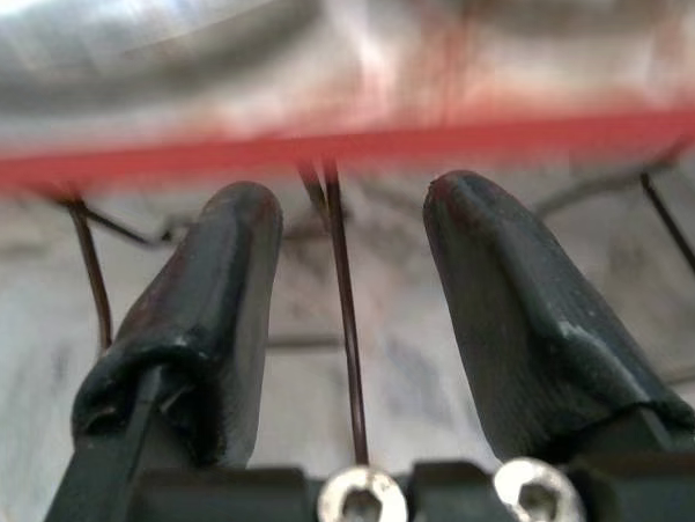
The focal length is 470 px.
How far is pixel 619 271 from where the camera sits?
0.96m

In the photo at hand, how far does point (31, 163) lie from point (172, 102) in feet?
0.17

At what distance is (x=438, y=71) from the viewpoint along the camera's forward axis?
0.468 feet

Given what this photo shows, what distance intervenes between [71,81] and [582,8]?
0.564 feet

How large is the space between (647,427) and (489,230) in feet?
0.11

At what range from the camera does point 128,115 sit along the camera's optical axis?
14.3 cm

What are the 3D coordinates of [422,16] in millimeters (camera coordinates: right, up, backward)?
(27, 88, -169)

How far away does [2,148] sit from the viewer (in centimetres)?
14.8

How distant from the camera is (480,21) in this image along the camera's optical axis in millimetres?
163

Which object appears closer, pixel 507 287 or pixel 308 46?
pixel 507 287

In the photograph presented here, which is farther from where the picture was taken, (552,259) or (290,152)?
(290,152)

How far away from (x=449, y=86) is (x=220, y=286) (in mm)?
101

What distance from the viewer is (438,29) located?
6.46 inches

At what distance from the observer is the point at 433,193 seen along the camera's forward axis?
0.403ft

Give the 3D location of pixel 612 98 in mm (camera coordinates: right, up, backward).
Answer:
(74, 45, -131)

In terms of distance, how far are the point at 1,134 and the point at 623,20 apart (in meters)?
0.20

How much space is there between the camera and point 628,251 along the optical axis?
98.7cm

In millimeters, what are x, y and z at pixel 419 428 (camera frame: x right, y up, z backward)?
(123, -289, -810)

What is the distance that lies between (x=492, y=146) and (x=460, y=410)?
0.77 m

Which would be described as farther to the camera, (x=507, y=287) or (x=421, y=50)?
(x=421, y=50)

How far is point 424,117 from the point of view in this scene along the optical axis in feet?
0.44
